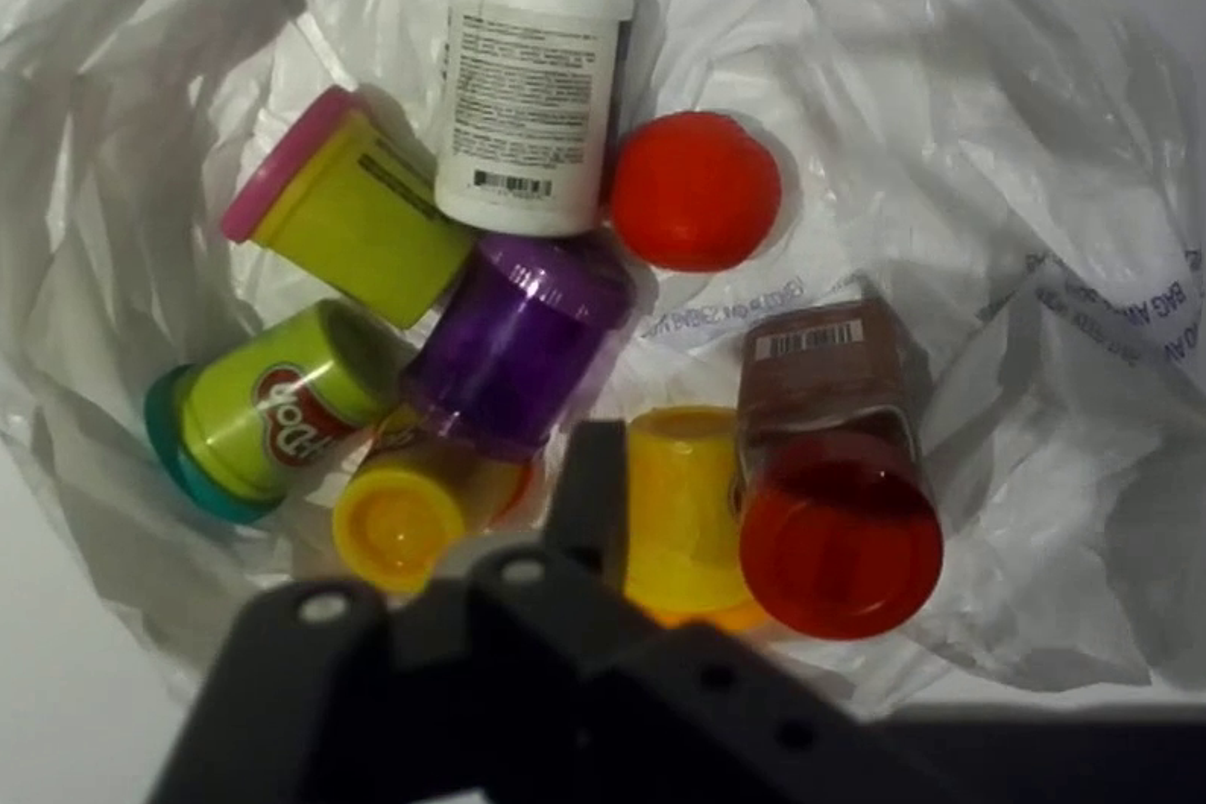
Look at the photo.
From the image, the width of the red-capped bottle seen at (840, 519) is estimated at 1.5 inches.
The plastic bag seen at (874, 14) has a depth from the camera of 10.8 inches.
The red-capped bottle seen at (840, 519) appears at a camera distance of 9.2 inches.
